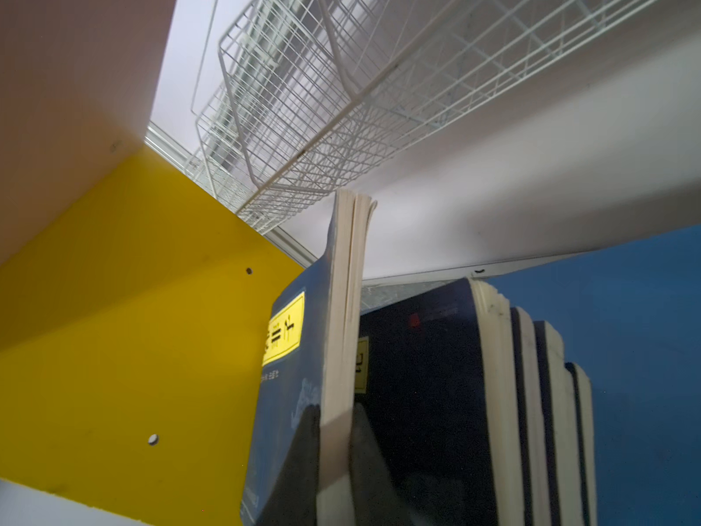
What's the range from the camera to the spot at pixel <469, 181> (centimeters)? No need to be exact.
It's about 36 centimeters away.
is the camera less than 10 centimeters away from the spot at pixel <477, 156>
No.
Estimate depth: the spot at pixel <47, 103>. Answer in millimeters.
108 millimeters, roughly.
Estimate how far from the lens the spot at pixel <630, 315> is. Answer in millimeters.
157 millimeters.
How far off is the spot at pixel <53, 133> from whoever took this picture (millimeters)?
Maybe 123 millimeters.
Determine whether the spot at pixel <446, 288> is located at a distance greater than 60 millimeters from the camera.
Yes.
